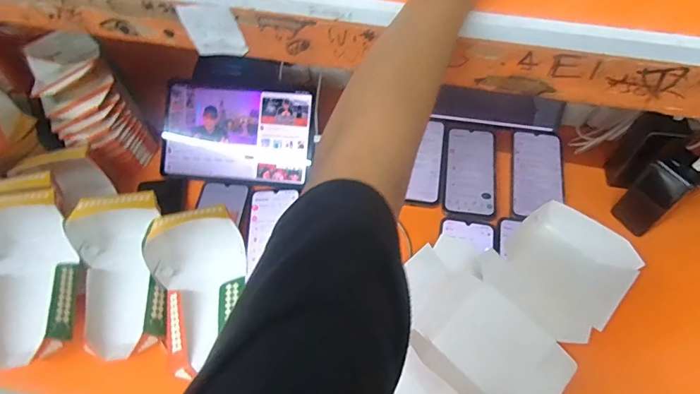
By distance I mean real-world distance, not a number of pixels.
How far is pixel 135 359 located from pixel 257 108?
392 millimetres

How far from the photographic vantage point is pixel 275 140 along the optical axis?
67.4 centimetres

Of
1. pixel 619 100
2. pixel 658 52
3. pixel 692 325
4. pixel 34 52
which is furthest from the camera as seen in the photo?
pixel 34 52

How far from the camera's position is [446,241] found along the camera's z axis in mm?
611

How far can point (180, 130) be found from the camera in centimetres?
68.6

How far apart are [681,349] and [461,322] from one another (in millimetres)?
262

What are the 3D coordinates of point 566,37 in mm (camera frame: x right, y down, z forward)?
(170, -125, 337)

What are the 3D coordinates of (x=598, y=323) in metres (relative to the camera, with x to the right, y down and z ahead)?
(0.306, 0.155, 0.526)

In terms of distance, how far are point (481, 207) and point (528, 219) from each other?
7.3cm

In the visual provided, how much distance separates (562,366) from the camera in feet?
1.673

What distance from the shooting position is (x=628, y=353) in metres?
0.512

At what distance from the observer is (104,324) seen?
0.583 meters

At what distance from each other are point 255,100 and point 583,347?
0.570 meters

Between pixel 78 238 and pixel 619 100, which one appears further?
pixel 78 238

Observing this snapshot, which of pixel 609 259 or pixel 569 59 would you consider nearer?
pixel 569 59

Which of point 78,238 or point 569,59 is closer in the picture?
point 569,59

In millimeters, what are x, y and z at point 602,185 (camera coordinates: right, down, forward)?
(385, -18, 653)

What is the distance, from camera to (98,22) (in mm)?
441

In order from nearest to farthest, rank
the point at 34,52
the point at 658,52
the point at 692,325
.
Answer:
the point at 658,52 → the point at 692,325 → the point at 34,52

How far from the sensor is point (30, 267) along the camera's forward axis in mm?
581

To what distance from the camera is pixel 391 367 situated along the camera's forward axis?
193mm

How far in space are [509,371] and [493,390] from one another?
31mm

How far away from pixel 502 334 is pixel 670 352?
196mm
